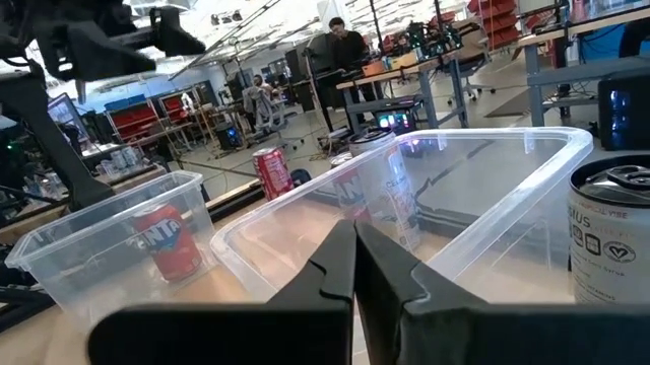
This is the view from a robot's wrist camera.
Which way, and how far, should the hand shift sideways to be centered on the silver can near (382, 171)?
About 5.6 cm to the right, I think.

Which way, and how far, should the hand shift sideways to be centered on the paler can near (610, 181)?
About 13.0 cm to the right, I think.

Would the hand remain short of the paler can near (610, 181) following a 9 cm forward move along its axis? Write 1 for yes and 0 for no.
0

Would the gripper still be short of the silver can near (382, 171) after advancing 20 cm in the direction it points? Write 1 for yes and 0 for no.
1

